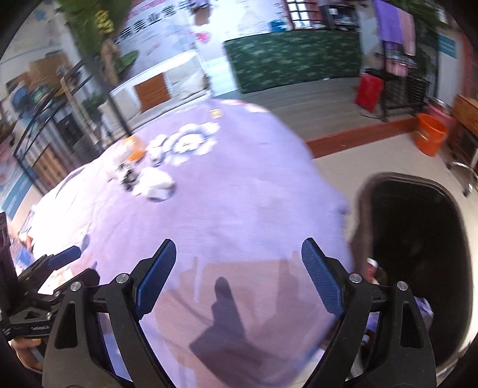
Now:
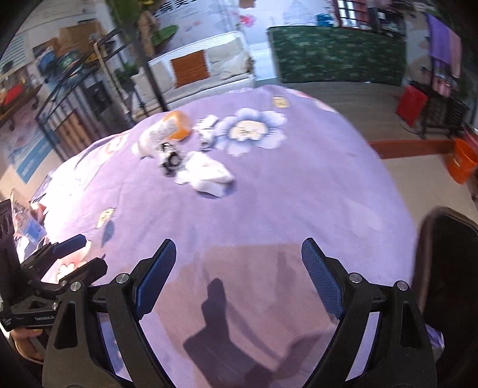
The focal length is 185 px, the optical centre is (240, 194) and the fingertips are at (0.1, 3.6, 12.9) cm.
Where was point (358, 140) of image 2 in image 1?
[280, 131]
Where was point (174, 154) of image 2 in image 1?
[130, 171]
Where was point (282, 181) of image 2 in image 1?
[209, 177]
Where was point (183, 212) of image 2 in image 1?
[137, 215]
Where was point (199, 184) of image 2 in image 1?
[148, 191]
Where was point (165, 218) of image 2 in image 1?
[125, 222]
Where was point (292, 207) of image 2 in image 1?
[216, 198]
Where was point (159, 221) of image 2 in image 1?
[120, 225]
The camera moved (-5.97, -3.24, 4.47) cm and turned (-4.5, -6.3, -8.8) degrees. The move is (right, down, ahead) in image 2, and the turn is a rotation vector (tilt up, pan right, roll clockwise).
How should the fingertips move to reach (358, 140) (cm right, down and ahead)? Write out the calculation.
Match in image 1: (280, 131)
Lens distortion: too large to triangulate
Depth ≈ 21.6 cm
Right of the camera ≈ 16.7 cm
Down from the camera ≈ -7.7 cm
From the fingertips = (right, down, depth) - fingertips = (16.7, -7.7, 21.6) - (0.1, 3.6, 12.9) = (16.6, -11.3, 8.7) cm
Between the fingers? no
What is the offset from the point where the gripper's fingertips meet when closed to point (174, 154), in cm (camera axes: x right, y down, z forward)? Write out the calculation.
Match in image 1: (130, 171)
Lens distortion: too large to triangulate
Depth ≈ 27.1 cm
Right of the camera ≈ -10.3 cm
Down from the camera ≈ -6.1 cm
From the fingertips = (right, down, depth) - fingertips = (-10.3, -6.1, 27.1) - (0.1, 3.6, 12.9) = (-10.4, -9.7, 14.2) cm
Between the fingers? no
